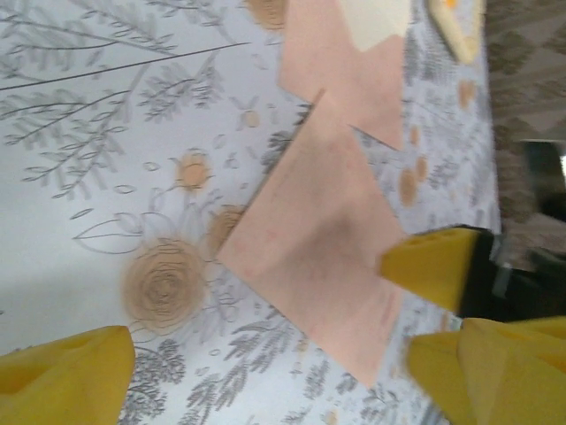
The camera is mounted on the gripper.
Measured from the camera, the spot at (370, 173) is 11 in away.
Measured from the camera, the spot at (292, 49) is 8 in away.
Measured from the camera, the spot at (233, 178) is 7 in away.
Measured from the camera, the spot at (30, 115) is 5 in away.
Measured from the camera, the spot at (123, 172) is 6 in away.
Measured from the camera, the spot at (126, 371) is 4 in away.
